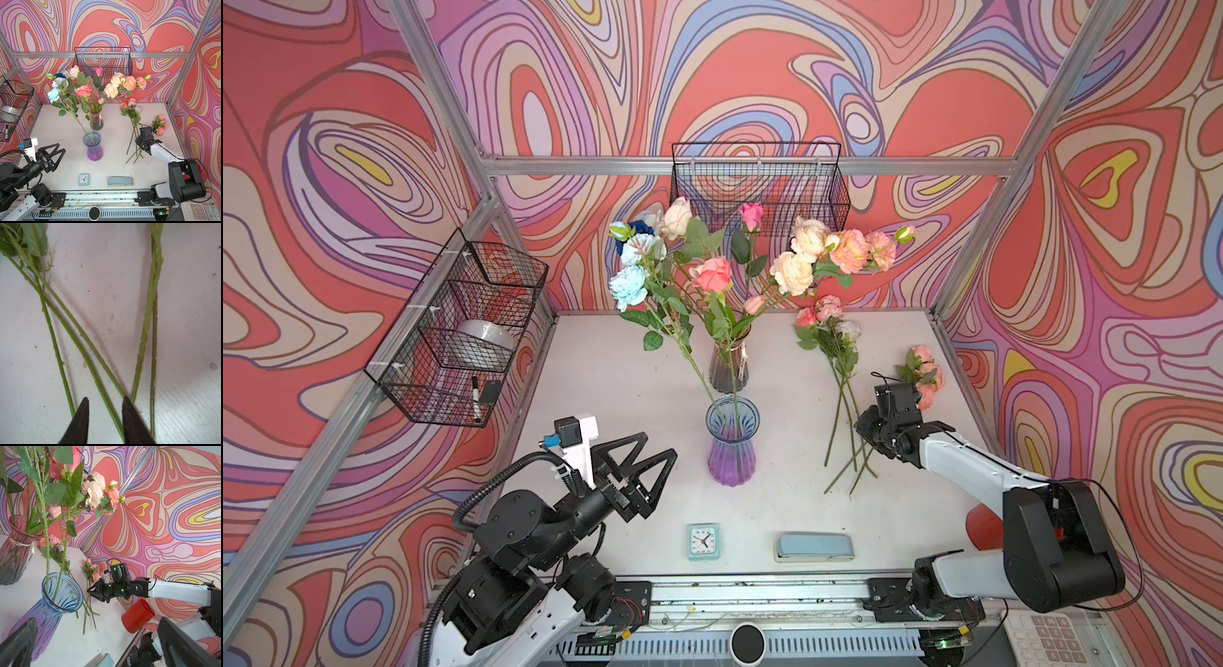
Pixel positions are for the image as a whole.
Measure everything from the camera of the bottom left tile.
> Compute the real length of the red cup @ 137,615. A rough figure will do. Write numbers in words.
Nineteen centimetres.
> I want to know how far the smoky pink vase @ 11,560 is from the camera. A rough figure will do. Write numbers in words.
Thirty-nine centimetres.
